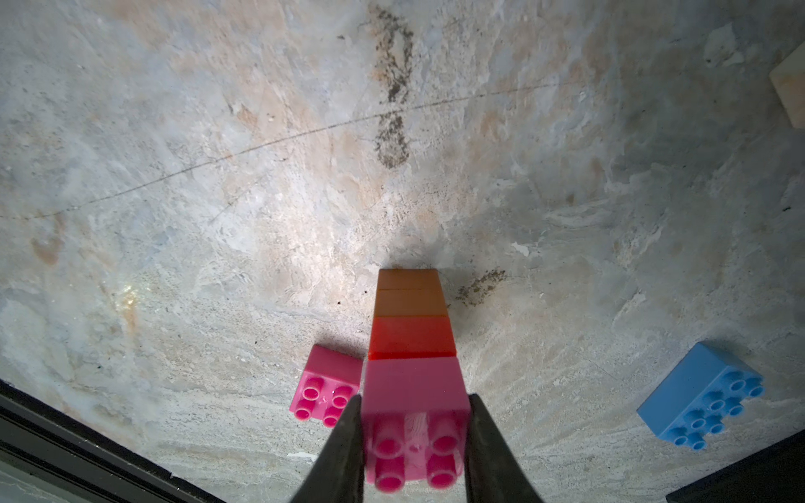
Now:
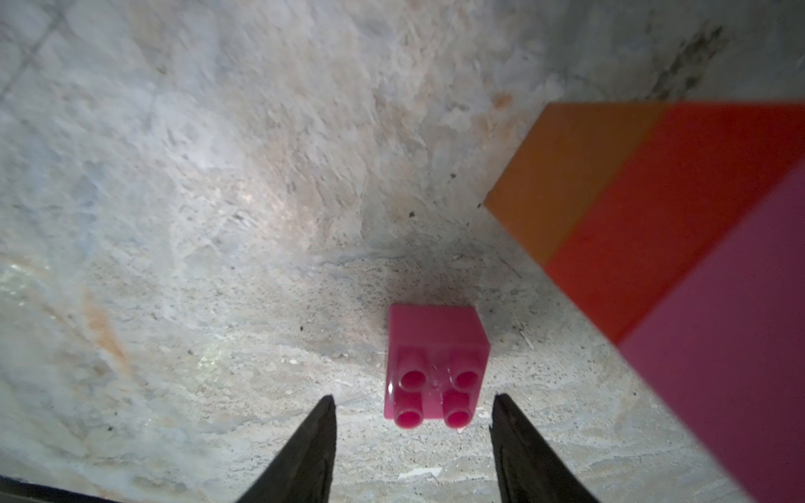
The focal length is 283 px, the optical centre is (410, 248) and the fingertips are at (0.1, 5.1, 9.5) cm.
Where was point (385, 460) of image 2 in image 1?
[281, 440]
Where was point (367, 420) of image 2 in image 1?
[278, 409]
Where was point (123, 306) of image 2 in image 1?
[150, 299]
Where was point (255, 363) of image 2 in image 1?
[218, 354]
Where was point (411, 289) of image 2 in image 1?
[328, 340]
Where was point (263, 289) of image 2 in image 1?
[241, 315]
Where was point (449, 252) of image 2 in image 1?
[355, 327]
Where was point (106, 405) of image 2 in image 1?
[105, 351]
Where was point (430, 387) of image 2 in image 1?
[320, 400]
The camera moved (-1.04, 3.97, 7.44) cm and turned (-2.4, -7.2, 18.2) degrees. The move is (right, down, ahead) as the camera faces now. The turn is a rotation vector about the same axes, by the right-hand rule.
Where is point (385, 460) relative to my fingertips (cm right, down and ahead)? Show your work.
In image 1: (281, 440)
Lens distortion: small, but non-square pixels can throw off triangulation
Depth by eye ≈ 13.7 cm
Right of the camera ≈ -1.2 cm
Down from the camera ≈ 9.6 cm
From the fingertips = (right, down, depth) - fingertips = (-1.2, 9.6, 13.7) - (0.1, 5.1, 9.5) = (-1.3, 4.5, 4.2) cm
Would the fingertips close on that exact spot? no
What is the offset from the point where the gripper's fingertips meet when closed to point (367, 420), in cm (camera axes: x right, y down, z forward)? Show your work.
In image 1: (278, 409)
Lens distortion: small
With the camera's turn undone = (278, 409) rotated by (2.4, 7.2, -18.2) degrees = (372, 414)
Parallax in y = 414 - 420 = -6 px, too small to triangulate
Depth by eye ≈ 12.4 cm
Right of the camera ≈ -1.9 cm
Down from the camera ≈ 7.1 cm
From the fingertips = (right, down, depth) - fingertips = (-1.9, 7.1, 12.4) - (0.1, 5.1, 9.5) = (-2.0, 2.0, 2.9) cm
Would the fingertips close on that exact spot? no
